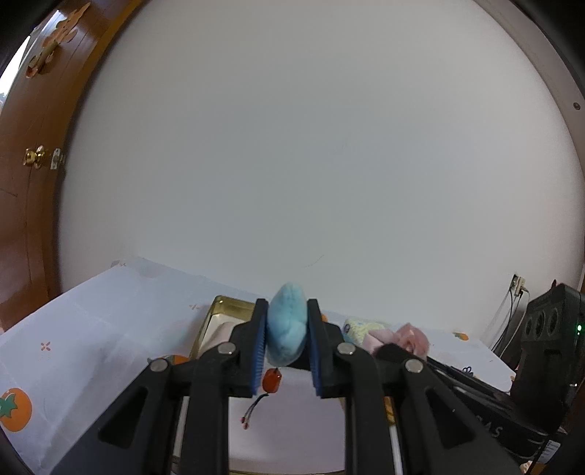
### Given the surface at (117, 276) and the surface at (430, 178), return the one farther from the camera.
the surface at (430, 178)

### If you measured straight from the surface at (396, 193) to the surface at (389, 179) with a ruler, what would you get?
40 millimeters

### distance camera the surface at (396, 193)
477 millimeters

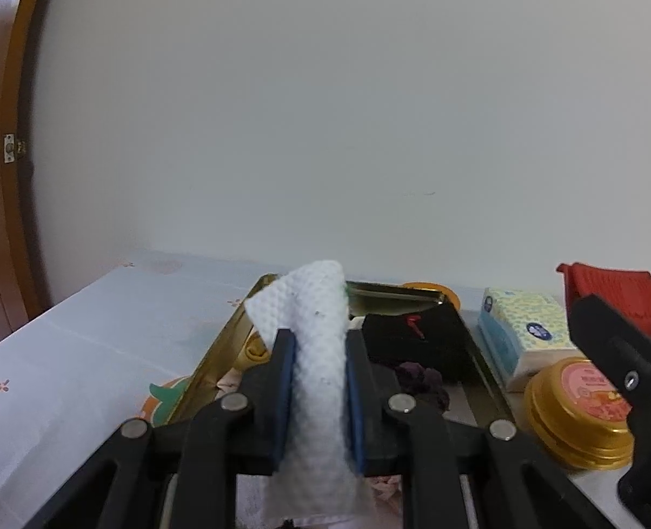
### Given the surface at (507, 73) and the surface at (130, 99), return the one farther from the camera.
the surface at (130, 99)

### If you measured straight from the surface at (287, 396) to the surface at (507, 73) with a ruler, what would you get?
486 millimeters

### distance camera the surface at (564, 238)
427 millimeters

